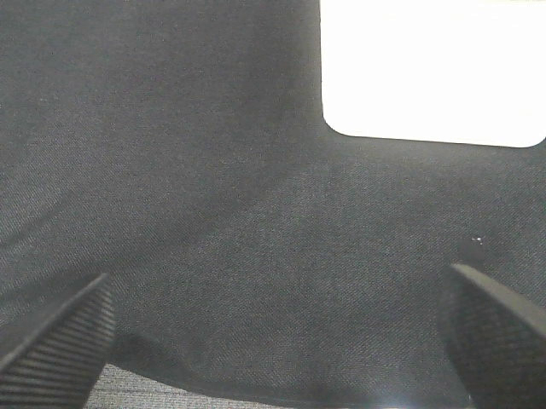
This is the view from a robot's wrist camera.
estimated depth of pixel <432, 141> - 42 centimetres.
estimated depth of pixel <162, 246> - 38 centimetres.
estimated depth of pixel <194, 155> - 43 centimetres.
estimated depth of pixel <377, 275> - 35 centimetres.
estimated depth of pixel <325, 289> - 35 centimetres.
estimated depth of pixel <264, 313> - 34 centimetres.
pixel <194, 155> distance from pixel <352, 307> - 21 centimetres.
